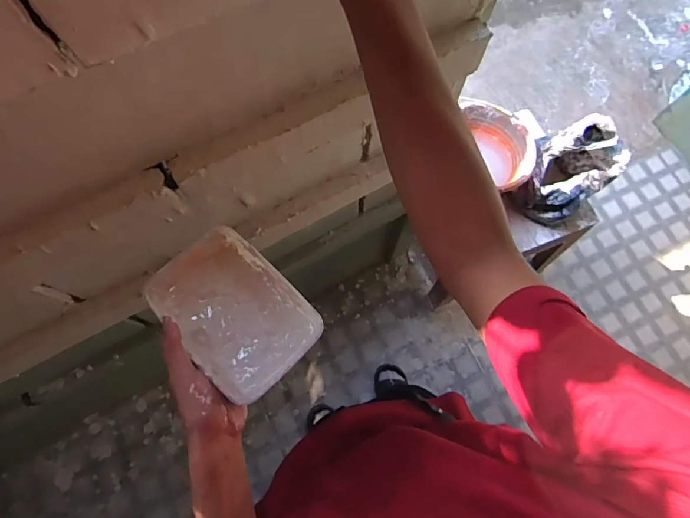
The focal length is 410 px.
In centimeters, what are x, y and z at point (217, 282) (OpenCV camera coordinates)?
(-13.7, 2.6, 44.6)

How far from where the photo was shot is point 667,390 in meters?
0.236

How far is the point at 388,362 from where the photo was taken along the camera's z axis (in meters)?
1.548

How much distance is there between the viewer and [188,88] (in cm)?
48.0

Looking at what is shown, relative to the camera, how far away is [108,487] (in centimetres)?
135.8

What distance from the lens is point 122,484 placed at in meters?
1.373

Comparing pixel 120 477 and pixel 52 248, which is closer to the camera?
pixel 52 248

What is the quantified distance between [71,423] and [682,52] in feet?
9.910

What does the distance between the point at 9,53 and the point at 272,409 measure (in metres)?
1.331

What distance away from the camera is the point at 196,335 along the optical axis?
1.394 ft

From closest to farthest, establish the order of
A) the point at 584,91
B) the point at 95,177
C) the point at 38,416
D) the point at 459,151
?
1. the point at 459,151
2. the point at 95,177
3. the point at 38,416
4. the point at 584,91

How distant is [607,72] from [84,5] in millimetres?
2250

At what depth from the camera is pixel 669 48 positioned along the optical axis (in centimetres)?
198.7

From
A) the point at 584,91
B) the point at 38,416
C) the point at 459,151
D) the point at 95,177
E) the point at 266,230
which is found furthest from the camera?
the point at 584,91

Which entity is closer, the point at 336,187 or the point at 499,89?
the point at 336,187

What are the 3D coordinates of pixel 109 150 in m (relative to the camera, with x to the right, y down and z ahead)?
(-0.277, -0.128, 0.486)

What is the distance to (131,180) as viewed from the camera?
54.1cm

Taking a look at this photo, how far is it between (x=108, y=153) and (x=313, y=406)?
3.902 ft

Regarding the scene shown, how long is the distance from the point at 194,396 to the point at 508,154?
1.097 m

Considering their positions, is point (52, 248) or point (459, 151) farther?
point (52, 248)

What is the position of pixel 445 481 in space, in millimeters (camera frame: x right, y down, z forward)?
(76, 168, 311)

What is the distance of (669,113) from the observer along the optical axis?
175.4cm

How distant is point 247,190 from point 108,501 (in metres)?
1.239
